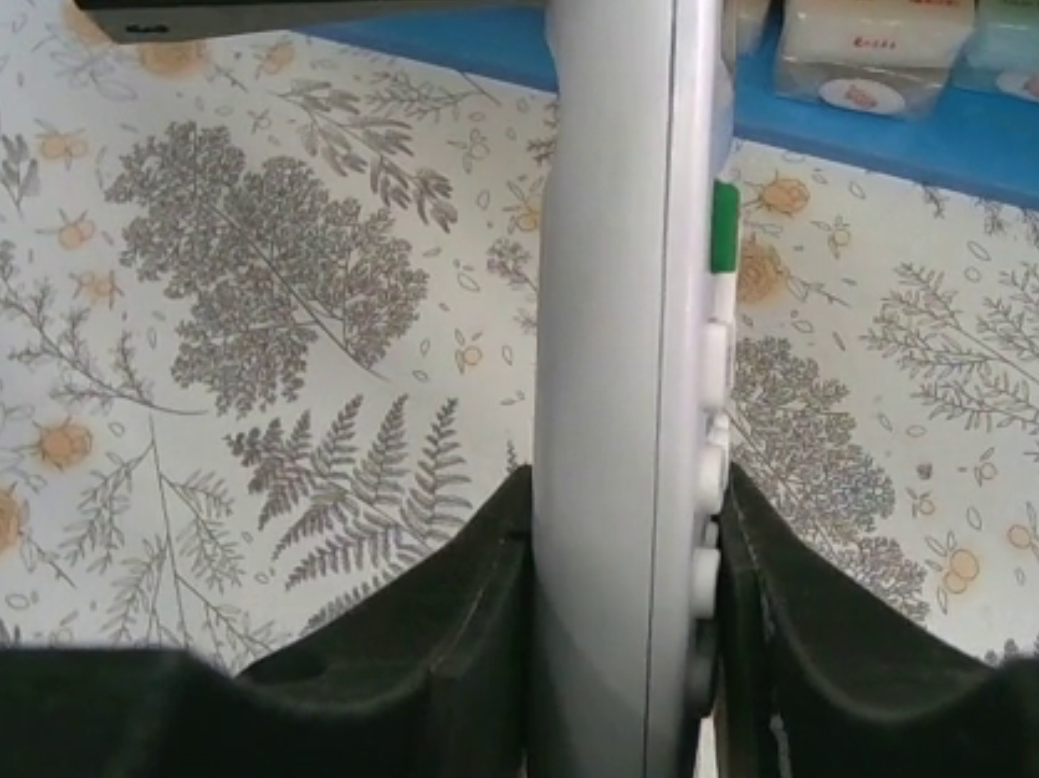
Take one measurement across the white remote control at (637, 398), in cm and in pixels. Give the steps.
Physical size ≈ 2.0 cm
Endpoints: (534, 395), (726, 401)
Apparent size = sqrt((726 - 534)^2 + (401 - 395)^2) = 192 px
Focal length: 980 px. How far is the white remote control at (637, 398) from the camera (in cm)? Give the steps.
Depth = focal length * physical size / apparent size = 980 * 2.0 / 192 = 10.2 cm
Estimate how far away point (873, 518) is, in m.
0.363
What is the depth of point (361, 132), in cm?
42.5
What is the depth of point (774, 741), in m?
0.072
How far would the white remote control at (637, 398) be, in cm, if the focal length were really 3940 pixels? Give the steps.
Depth = focal length * physical size / apparent size = 3940 * 2.0 / 192 = 41.0 cm
